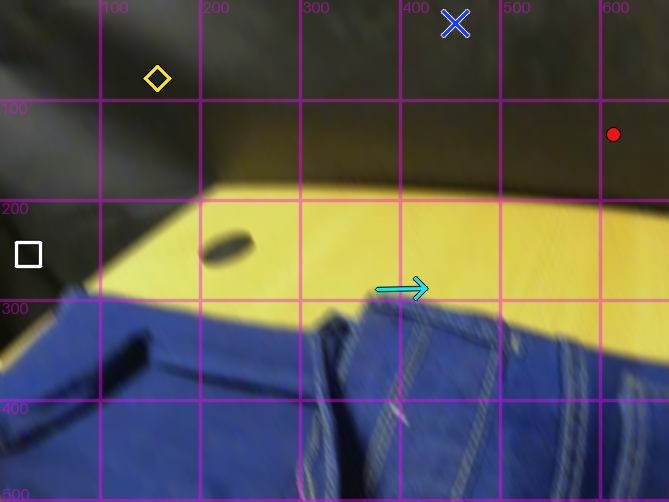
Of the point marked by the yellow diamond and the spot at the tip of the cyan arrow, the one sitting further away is the point marked by the yellow diamond.
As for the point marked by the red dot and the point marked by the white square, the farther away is the point marked by the white square.
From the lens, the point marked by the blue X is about 15.0 in away.
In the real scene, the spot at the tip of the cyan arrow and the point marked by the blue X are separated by 10.8 in, point to point.
